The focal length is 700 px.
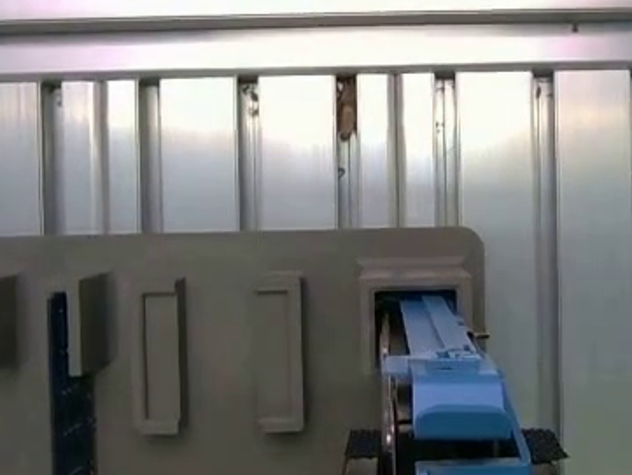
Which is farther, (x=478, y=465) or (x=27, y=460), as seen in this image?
(x=27, y=460)

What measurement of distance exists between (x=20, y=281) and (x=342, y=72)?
0.494ft

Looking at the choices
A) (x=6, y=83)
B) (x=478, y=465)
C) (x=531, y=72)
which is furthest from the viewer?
(x=6, y=83)

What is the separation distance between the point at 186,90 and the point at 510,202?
0.454 feet

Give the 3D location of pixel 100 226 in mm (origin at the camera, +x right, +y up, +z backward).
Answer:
(-86, 5, -293)

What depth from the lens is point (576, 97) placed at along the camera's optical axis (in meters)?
0.268

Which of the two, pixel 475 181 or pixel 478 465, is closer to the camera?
pixel 478 465

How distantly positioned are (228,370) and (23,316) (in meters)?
0.083

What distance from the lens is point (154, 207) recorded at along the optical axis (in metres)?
0.292

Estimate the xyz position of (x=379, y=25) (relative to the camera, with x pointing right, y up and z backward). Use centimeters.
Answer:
(2.6, 8.6, -27.6)

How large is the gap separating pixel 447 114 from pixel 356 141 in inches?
1.52

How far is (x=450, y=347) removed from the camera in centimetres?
16.4

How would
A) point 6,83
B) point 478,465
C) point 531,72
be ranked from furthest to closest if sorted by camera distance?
point 6,83
point 531,72
point 478,465

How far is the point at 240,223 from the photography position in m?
0.288

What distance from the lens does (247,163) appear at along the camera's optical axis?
0.288 m

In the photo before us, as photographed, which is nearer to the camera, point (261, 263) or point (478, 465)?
point (478, 465)

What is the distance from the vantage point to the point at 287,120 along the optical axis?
11.09 inches

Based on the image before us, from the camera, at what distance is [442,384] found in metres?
0.138

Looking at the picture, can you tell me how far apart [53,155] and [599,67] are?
8.88 inches

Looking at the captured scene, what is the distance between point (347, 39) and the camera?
0.910 ft

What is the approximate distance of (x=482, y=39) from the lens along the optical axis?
27.1 centimetres

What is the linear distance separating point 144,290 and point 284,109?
8.8cm

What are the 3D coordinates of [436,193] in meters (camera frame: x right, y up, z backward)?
(0.049, 0.018, -0.277)
